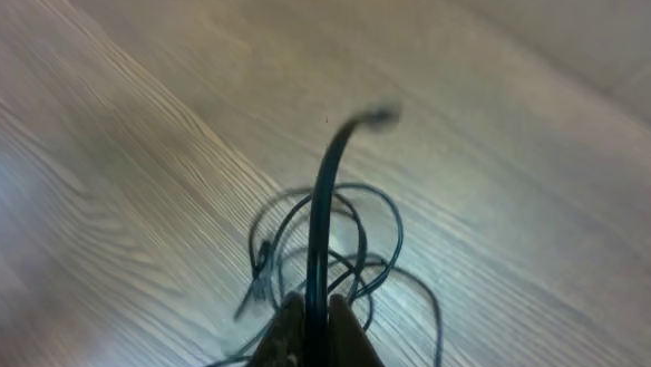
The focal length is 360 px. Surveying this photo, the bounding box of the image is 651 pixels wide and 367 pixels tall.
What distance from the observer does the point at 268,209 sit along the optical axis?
0.44 meters

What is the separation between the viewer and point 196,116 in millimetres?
479

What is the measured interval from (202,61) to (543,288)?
1.692ft

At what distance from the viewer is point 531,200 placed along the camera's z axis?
0.43 m

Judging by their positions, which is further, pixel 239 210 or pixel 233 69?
pixel 233 69

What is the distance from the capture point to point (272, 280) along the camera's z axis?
41.6 cm

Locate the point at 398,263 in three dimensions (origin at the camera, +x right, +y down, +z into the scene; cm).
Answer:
(8.4, 9.2, 41.7)

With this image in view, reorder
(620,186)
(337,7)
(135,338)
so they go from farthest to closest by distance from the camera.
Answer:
(337,7) → (620,186) → (135,338)

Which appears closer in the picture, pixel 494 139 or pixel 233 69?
pixel 494 139

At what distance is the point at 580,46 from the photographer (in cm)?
45.0

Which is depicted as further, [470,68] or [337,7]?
[337,7]

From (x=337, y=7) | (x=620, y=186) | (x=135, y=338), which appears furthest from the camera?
(x=337, y=7)

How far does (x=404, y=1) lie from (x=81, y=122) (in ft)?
1.58

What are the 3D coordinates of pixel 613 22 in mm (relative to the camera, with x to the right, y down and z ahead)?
(327, -182, 404)

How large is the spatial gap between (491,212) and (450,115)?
0.437 ft

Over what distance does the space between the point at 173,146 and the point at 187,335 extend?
0.756 feet

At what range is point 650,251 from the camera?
0.41 m

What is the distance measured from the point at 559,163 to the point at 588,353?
0.21 m

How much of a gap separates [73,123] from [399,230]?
454 mm

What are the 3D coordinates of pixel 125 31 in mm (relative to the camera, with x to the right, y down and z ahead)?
(-293, -222, 522)

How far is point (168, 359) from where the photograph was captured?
395mm

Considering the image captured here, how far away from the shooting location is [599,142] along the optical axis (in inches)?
17.75

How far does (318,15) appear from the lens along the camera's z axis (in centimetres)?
51.9
